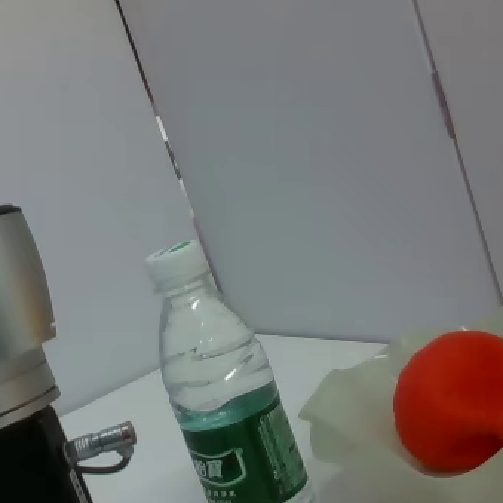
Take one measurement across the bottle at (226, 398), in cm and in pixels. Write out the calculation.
True span ≈ 5.8 cm
Edges: (175, 416), (274, 382)
Span in pixels = √((274 - 175)² + (416 - 382)²) = 105 px
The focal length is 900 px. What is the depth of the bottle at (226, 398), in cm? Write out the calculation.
Distance from the camera = focal length · true span / span in pixels = 900 · 5.8 / 105 = 49.7 cm
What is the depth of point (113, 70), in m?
0.955
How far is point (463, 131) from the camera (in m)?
0.620
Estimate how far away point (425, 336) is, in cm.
59.5
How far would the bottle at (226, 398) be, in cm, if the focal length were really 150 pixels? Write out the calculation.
Distance from the camera = focal length · true span / span in pixels = 150 · 5.8 / 105 = 8.3 cm
